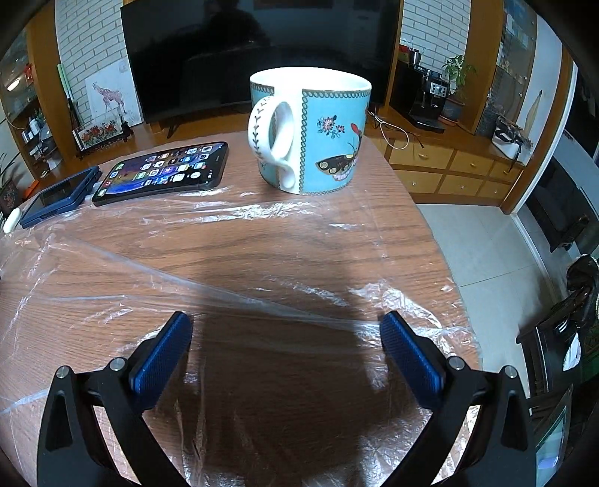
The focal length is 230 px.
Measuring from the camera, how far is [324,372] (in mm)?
98

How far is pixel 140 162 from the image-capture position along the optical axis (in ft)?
0.641

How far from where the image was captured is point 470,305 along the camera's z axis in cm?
86.6

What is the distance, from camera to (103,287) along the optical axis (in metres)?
0.121

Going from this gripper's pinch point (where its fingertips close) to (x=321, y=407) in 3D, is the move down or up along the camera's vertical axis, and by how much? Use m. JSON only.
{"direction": "down", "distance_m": 0.035}

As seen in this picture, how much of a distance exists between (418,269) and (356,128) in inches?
3.95

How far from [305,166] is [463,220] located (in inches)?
62.21

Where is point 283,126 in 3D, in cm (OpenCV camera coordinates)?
(-0.3, -7.3, 11.9)

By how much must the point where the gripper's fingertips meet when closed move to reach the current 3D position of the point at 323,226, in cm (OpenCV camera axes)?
(2.2, -5.4, 2.1)

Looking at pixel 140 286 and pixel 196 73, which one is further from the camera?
pixel 196 73

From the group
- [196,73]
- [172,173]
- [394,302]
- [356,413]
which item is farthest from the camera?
[196,73]

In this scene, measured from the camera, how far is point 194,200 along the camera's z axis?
0.166 meters

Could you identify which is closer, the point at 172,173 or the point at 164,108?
the point at 172,173

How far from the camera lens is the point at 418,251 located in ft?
0.455

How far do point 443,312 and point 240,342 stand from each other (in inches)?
4.63

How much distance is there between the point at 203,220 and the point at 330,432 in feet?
0.495

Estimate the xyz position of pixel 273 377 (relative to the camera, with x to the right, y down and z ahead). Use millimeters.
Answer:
(-7, 59, 97)

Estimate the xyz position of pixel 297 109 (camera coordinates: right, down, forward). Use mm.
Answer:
(5, -80, 112)

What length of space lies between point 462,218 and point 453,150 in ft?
1.627

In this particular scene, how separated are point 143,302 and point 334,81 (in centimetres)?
20.6

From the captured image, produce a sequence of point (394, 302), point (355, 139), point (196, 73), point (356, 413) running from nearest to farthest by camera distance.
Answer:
point (356, 413), point (394, 302), point (355, 139), point (196, 73)

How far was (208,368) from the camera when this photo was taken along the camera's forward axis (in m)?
0.099

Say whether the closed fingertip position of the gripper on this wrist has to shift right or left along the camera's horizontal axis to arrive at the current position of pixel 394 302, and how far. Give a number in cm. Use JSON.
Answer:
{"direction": "right", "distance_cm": 5.9}

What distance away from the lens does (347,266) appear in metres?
0.133

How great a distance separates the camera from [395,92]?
37.76 inches

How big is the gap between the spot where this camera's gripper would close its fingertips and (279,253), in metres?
0.038
